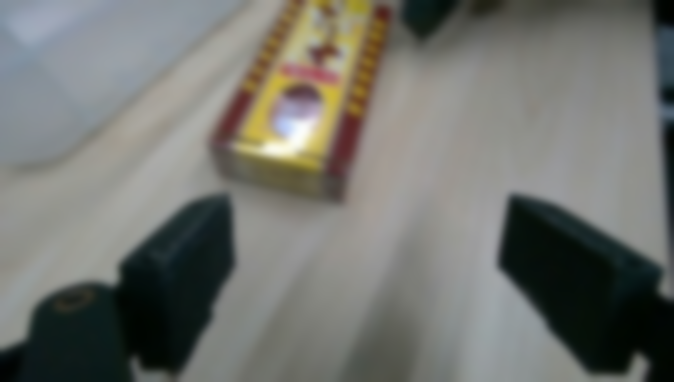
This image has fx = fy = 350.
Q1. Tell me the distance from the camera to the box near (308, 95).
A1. about 15.2 cm

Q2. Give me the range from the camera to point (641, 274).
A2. about 6.1 cm

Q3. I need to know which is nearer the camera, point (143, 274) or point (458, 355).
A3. point (143, 274)

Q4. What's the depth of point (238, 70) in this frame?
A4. about 19.3 cm

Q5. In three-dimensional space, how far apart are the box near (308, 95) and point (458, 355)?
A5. about 11.9 cm

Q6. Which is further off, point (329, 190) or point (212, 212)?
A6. point (329, 190)

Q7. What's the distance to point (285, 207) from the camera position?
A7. about 15.1 cm

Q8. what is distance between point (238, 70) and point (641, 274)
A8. about 19.0 cm

